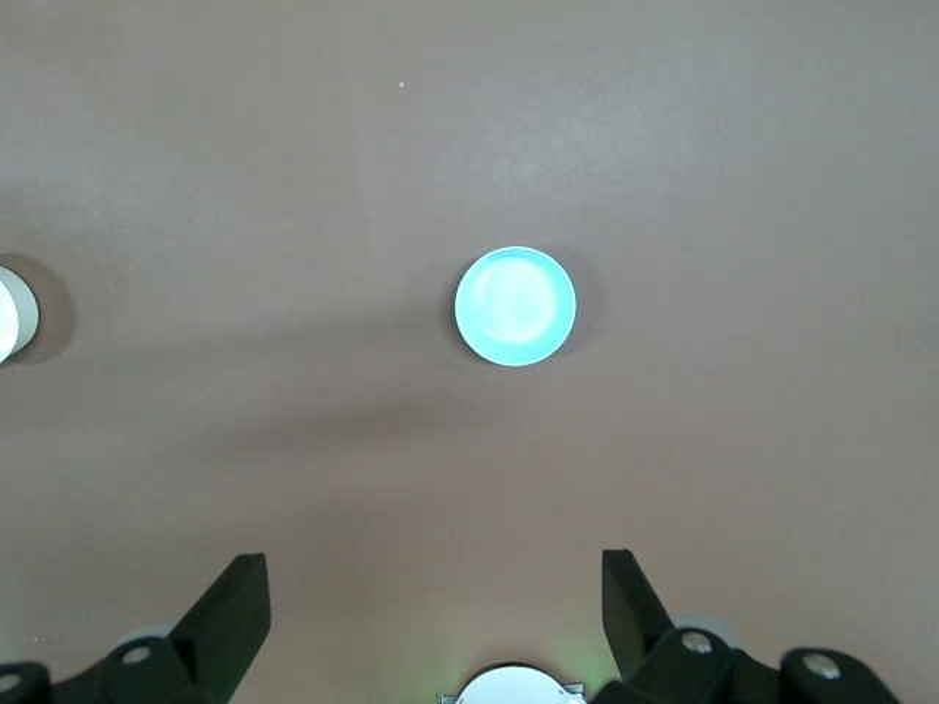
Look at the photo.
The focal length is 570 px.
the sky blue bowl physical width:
12.3cm
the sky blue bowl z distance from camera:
59.7cm
